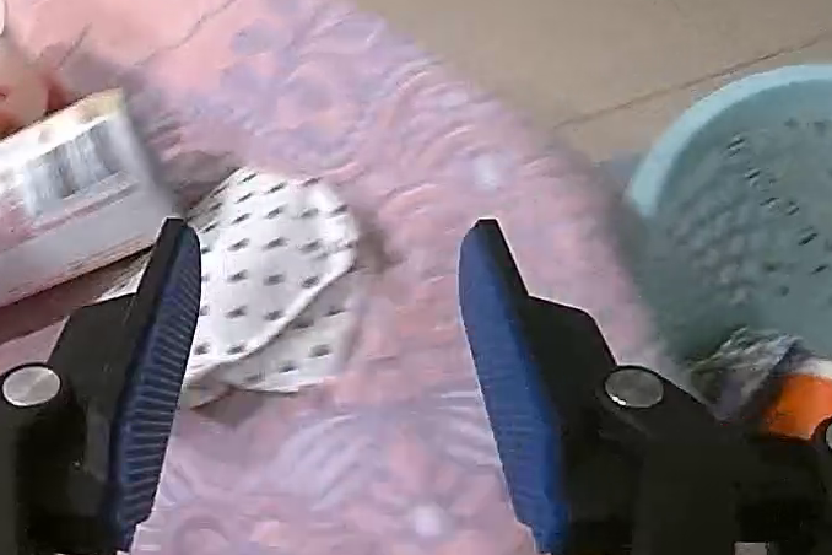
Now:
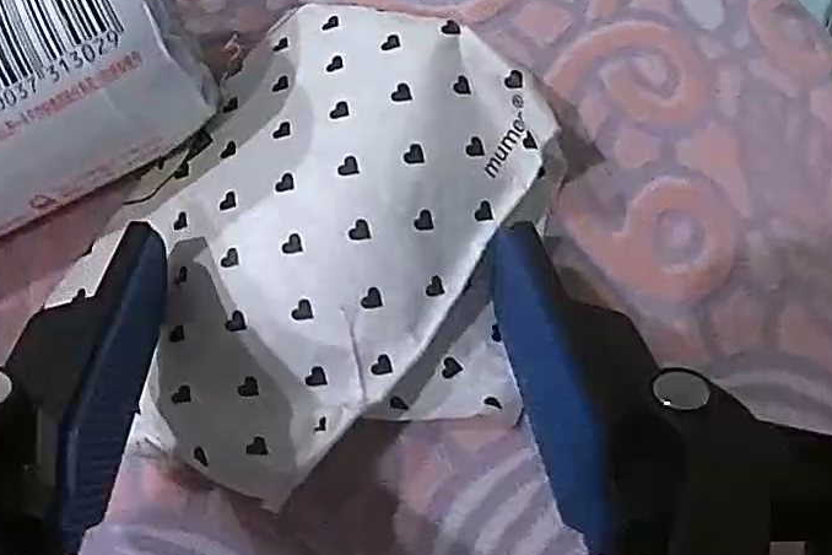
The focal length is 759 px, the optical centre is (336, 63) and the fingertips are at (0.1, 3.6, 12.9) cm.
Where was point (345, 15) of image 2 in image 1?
[259, 173]
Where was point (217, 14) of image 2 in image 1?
[189, 170]
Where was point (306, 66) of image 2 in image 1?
[231, 198]
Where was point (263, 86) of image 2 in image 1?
[207, 208]
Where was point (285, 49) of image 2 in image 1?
[224, 190]
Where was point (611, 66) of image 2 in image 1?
[422, 209]
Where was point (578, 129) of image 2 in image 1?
[390, 244]
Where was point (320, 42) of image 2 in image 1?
[241, 186]
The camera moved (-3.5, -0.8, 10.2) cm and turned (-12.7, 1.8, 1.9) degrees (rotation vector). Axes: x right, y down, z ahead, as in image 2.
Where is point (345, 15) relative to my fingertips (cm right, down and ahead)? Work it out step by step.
In image 1: (259, 173)
Lens distortion: small
With the camera's turn undone = (259, 173) rotated by (12.7, -1.8, -1.9) degrees = (236, 7)
Parallax in x = 236 - 345 = -109 px
Pixels from centre = 236 - 336 = -100 px
Depth = (focal length · move right - pixels from centre · move ahead) / parallax = (759 · (-3.5) - (-100) · 10.2) / (-109) = (-2656.5 - (-1020)) / (-109) = -1636.5 / (-109) = 15.0 cm
Right of the camera = (x - centre x) · depth / focal length = (345 - 336) · 15.0 / 759 = 0.2 cm
Down from the camera = (y - centre y) · depth / focal length = (15 - 63) · 15.0 / 759 = -0.9 cm
Offset = (right, down, depth) - fingertips = (0.2, -0.9, 15.0) - (0.1, 3.6, 12.9) = (0.1, -4.5, 2.1) cm
Between the fingers? no
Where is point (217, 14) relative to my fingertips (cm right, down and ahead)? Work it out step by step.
In image 1: (189, 170)
Lens distortion: too large to triangulate
Depth ≈ 16.8 cm
Right of the camera = (x - centre x) · depth / focal length = (217 - 336) · 16.8 / 759 = -2.6 cm
Down from the camera = (y - centre y) · depth / focal length = (14 - 63) · 16.8 / 759 = -1.1 cm
Offset = (right, down, depth) - fingertips = (-2.6, -1.1, 16.8) - (0.1, 3.6, 12.9) = (-2.7, -4.7, 3.9) cm
Between the fingers? no
